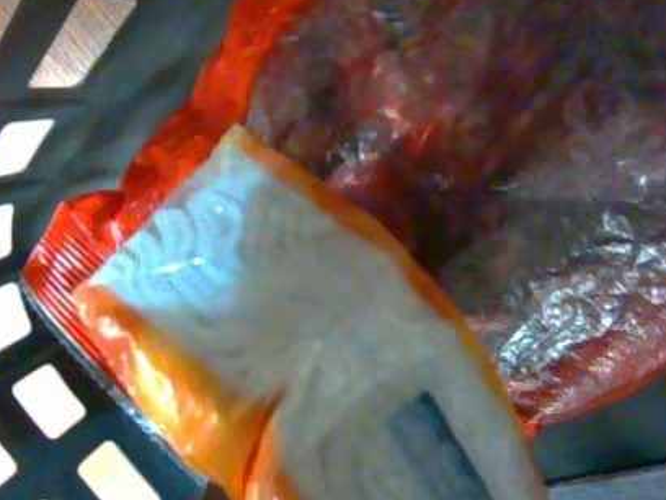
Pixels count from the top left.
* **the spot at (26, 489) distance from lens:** 13.8 centimeters
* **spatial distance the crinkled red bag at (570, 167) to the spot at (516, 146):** 0.9 centimeters
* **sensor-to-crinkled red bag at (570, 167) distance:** 8.0 centimeters
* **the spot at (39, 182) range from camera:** 13.4 centimeters
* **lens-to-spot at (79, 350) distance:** 15.5 centimeters
